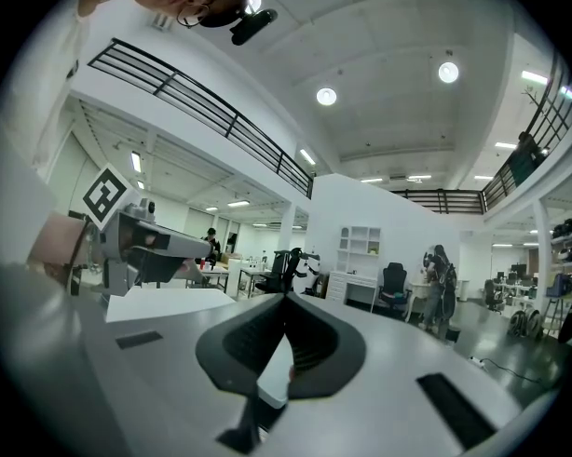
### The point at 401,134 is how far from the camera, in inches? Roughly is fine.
148 in

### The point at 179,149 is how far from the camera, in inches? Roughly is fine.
89 in

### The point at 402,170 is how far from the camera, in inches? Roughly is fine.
212 in

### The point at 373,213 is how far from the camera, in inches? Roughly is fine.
122 in

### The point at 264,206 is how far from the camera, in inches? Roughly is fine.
190 in

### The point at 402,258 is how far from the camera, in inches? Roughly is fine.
100 in

